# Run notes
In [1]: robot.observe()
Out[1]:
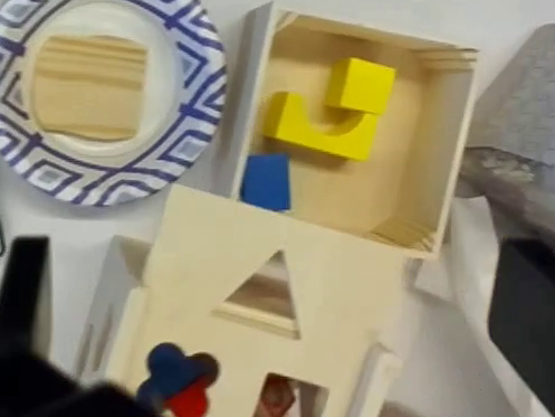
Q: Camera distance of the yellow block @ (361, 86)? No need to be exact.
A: approx. 522 millimetres
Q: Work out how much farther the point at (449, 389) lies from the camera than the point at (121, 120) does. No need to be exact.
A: approx. 96 millimetres
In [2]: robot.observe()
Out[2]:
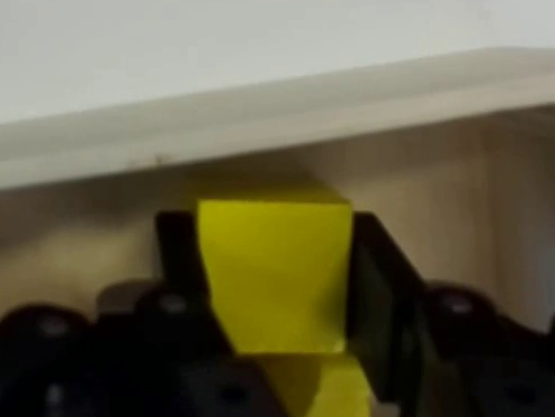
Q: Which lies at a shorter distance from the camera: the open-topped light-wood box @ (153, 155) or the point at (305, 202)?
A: the open-topped light-wood box @ (153, 155)
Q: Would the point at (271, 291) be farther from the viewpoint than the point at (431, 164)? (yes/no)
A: no
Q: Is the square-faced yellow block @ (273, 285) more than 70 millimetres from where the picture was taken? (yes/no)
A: yes
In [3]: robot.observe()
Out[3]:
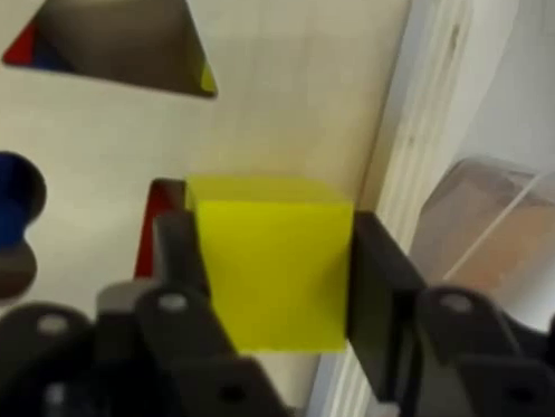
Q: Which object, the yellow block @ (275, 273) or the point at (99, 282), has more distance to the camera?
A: the point at (99, 282)
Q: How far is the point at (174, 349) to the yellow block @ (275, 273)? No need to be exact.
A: approx. 43 millimetres
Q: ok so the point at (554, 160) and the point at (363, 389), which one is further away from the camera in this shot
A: the point at (554, 160)
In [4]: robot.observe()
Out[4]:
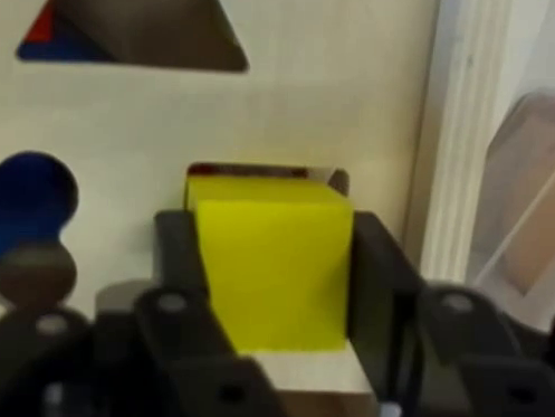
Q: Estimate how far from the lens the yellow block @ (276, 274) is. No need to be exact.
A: approx. 155 millimetres
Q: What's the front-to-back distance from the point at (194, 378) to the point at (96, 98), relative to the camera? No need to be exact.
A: approx. 62 millimetres
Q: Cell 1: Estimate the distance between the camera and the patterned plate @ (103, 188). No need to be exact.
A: approx. 487 millimetres
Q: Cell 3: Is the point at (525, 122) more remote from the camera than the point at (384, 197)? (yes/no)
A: yes
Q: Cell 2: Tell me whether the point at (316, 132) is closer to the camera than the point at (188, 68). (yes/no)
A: yes
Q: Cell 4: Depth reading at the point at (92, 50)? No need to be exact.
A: approx. 161 millimetres
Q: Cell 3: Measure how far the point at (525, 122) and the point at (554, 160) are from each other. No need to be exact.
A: approx. 21 millimetres
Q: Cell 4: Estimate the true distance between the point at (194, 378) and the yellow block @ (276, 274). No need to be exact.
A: approx. 55 millimetres
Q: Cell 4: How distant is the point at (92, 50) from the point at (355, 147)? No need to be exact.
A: approx. 59 millimetres
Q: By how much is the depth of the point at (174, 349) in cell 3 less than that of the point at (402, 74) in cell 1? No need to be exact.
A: 448 millimetres
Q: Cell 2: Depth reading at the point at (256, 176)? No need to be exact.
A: approx. 186 millimetres
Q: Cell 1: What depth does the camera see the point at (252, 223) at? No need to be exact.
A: approx. 416 millimetres
